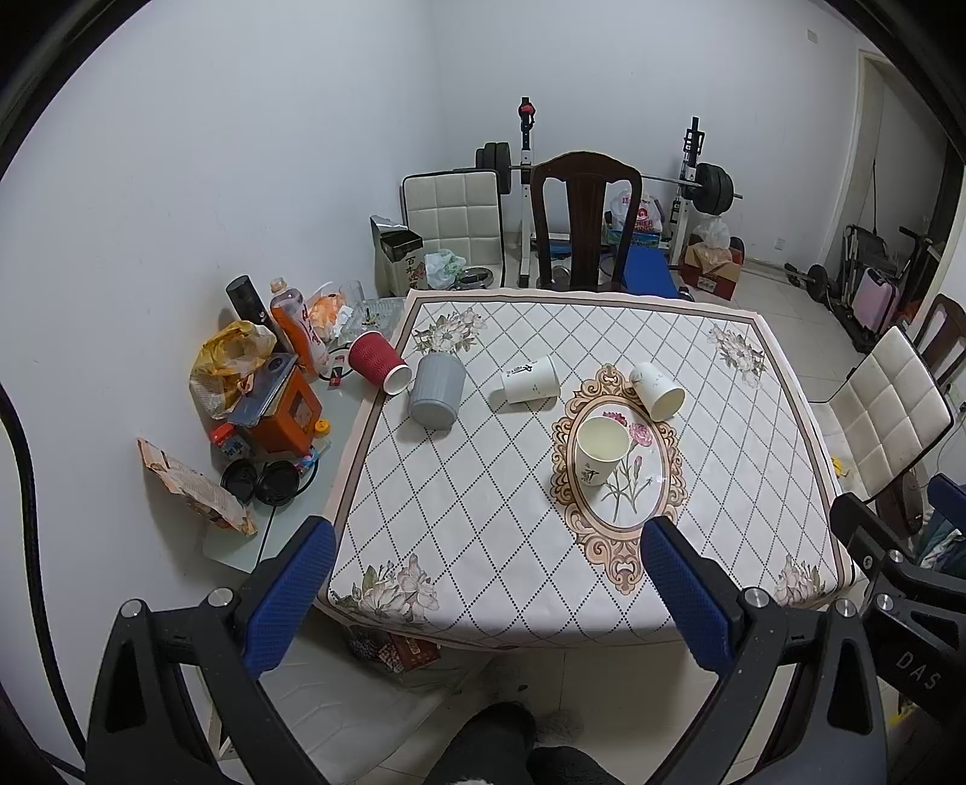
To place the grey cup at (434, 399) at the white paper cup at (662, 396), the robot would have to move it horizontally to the right in the image.
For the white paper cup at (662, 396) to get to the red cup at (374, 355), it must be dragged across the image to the left.
